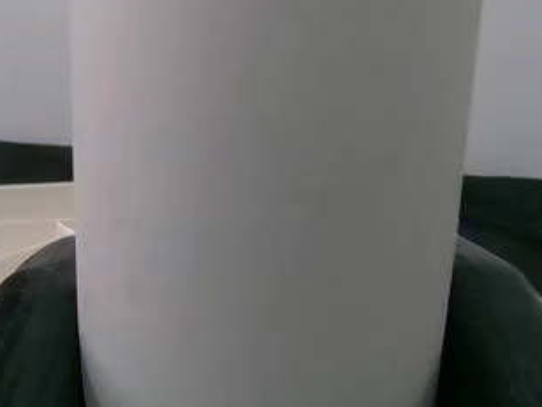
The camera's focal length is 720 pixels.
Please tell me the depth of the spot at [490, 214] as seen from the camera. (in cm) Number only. 47.4
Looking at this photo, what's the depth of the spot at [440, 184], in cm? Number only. 6.5
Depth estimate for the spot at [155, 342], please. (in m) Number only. 0.061
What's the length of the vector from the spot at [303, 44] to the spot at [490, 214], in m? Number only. 0.440
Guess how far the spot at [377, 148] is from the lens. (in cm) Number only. 6.0
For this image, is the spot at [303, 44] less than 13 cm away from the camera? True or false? true
